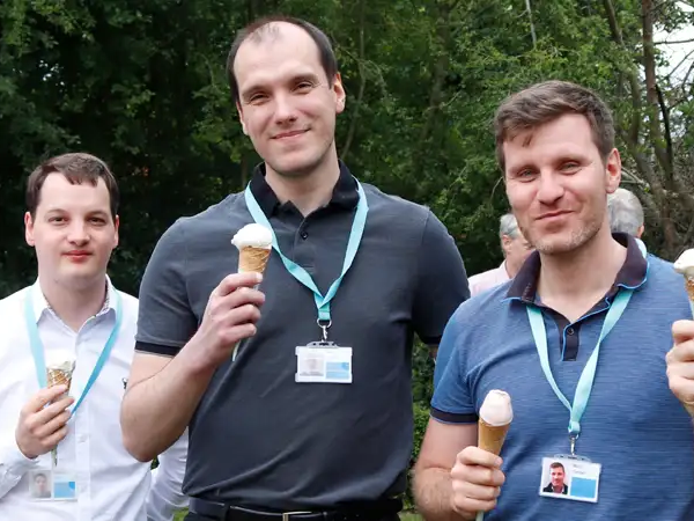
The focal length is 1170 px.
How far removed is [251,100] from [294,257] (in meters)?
0.46

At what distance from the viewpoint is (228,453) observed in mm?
3181

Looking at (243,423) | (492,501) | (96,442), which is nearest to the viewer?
(492,501)

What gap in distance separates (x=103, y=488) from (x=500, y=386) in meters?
1.73

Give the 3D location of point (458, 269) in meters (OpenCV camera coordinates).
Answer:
(0.32, 0.03, 3.39)

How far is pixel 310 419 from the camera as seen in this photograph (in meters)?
3.13

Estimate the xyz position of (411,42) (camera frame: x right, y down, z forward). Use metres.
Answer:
(0.95, -3.22, 17.24)

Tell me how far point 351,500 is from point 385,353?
16.1 inches

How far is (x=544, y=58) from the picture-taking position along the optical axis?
1417 centimetres

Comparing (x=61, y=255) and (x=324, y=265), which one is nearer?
(x=324, y=265)

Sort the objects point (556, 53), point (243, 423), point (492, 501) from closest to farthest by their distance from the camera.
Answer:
1. point (492, 501)
2. point (243, 423)
3. point (556, 53)

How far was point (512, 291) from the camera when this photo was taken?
114 inches

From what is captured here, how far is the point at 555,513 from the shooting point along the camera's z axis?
104 inches

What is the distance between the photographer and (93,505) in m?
3.88

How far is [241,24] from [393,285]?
1379 cm

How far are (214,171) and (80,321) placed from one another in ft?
43.5

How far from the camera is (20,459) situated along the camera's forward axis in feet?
12.3

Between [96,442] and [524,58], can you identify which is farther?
[524,58]

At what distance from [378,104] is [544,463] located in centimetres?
1470

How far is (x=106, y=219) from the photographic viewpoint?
13.8 ft

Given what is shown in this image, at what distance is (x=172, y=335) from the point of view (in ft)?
10.8

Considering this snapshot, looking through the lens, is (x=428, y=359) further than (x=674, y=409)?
Yes

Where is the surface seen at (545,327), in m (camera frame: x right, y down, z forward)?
(0.47, 0.16, 2.78)
